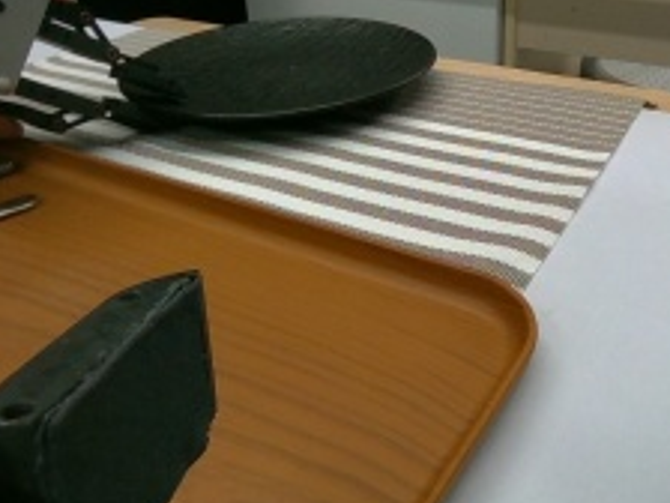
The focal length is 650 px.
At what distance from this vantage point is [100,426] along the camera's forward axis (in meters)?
0.073

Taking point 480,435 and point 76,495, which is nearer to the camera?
point 76,495

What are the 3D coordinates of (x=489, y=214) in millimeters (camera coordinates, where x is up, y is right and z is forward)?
(18, 72, 299)

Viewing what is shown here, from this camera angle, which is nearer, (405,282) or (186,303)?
(186,303)

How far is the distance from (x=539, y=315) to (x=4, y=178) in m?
0.293

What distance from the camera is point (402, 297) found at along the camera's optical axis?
249 mm

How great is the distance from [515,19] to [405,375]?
1.425 metres

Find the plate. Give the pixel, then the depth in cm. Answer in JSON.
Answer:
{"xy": [285, 64], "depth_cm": 48.2}

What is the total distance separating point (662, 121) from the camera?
1.214 feet

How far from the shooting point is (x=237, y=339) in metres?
0.241

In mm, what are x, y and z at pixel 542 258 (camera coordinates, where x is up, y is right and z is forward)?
(-3, 87, 264)

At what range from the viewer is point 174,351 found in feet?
0.292

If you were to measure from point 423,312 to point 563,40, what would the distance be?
1.370m

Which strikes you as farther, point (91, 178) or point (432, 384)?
point (91, 178)

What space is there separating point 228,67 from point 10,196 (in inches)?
7.31

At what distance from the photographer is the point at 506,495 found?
174mm

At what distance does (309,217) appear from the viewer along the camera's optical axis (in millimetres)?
313

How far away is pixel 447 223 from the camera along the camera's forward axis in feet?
0.971
